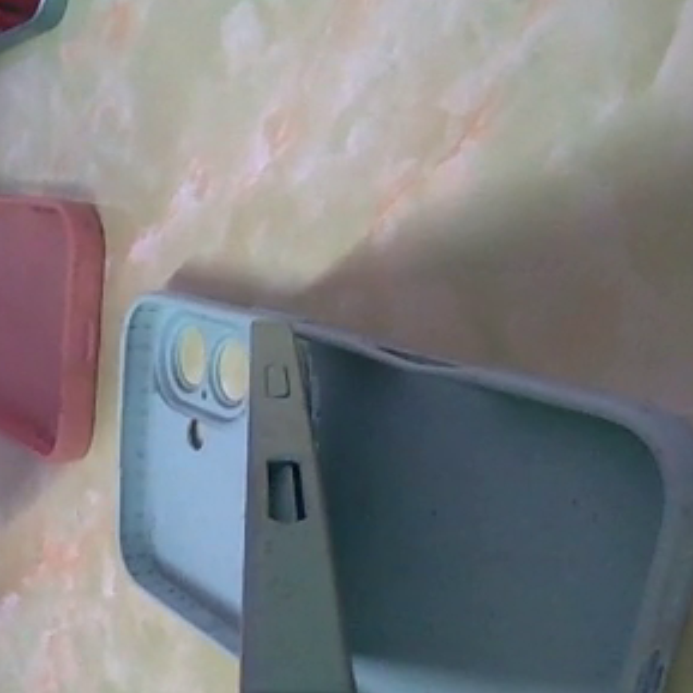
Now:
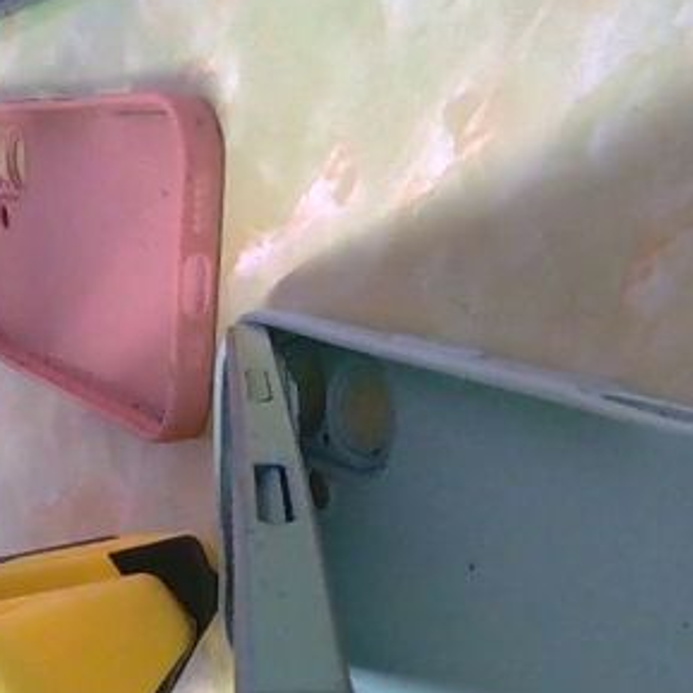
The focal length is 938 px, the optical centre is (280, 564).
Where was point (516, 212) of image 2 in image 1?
[307, 192]
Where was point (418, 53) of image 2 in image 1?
[247, 86]
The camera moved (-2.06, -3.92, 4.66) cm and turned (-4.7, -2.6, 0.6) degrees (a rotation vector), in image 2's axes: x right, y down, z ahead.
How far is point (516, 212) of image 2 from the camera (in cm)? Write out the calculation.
Match in image 1: (307, 192)
Lens distortion: small
With the camera's turn undone = (307, 192) rotated by (4.7, 2.6, -0.6) degrees = (347, 98)
Parallax in x = 347 - 516 = -169 px
Pixels from centre = 347 - 280 = 67 px
Depth = (focal length · move right - pixels from centre · move ahead) / parallax = (938 · (-2.06) - 67 · 4.66) / (-169) = (-1932.28 - 312.22) / (-169) = -2244.5 / (-169) = 13.3 cm
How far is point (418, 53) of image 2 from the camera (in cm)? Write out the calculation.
Match in image 1: (247, 86)
Lens distortion: small
With the camera's turn undone = (247, 86) rotated by (4.7, 2.6, -0.6) degrees = (283, -15)
Parallax in x = 283 - 418 = -135 px
Pixels from centre = 283 - 280 = 3 px
Depth = (focal length · move right - pixels from centre · move ahead) / parallax = (938 · (-2.06) - 3 · 4.66) / (-135) = (-1932.28 - 13.98) / (-135) = -1946.26 / (-135) = 14.4 cm
